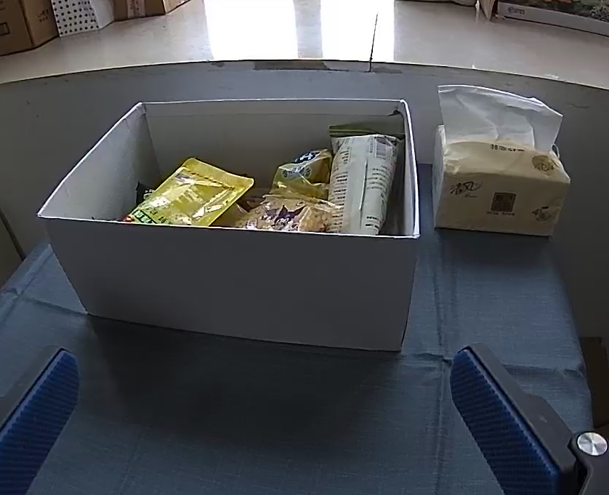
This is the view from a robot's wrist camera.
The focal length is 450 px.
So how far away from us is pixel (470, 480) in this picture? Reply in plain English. Roughly 261 mm.
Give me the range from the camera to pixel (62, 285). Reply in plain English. Close to 415 mm.
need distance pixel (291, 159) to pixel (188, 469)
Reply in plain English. I'd say 321 mm.
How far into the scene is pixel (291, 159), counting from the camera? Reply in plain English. 469 mm.
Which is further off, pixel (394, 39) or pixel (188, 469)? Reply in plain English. Pixel (394, 39) lies farther out.
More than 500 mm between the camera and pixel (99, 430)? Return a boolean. False
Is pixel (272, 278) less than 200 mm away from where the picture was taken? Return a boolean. False
